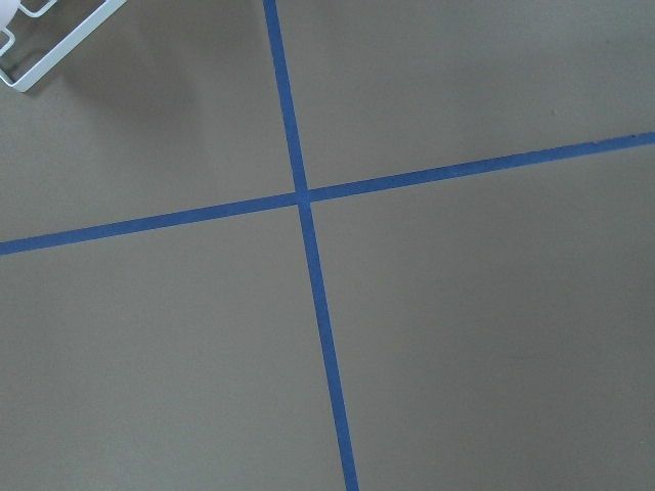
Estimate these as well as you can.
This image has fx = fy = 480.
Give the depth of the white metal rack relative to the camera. 37.1 cm
